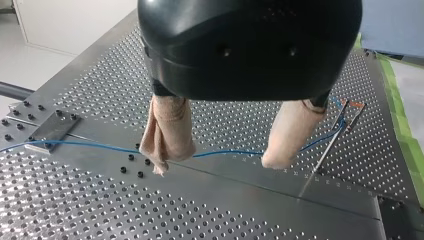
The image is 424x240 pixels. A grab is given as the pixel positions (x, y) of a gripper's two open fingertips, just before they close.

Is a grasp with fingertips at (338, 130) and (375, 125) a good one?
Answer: No

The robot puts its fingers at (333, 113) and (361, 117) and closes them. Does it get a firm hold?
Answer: Yes

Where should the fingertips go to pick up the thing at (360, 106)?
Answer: [[329, 118], [365, 115]]

